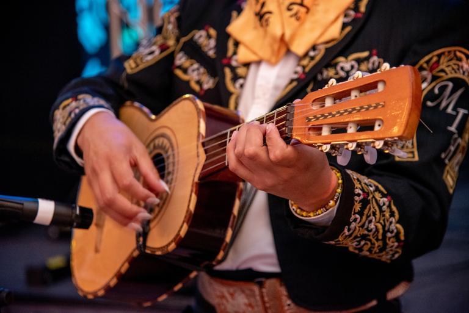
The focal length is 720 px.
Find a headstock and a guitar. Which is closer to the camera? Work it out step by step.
Headstock: pixel (360, 113), depth ~ 85.2 cm
Guitar: pixel (217, 188), depth ~ 116.5 cm
Depths: 85.2 < 116.5
Answer: headstock
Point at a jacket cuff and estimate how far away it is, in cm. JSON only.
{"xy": [361, 221], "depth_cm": 100.5}
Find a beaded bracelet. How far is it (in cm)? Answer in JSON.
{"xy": [326, 206], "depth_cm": 98.8}
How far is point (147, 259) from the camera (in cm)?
128.0
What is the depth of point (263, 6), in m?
1.273
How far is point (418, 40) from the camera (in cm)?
112.0
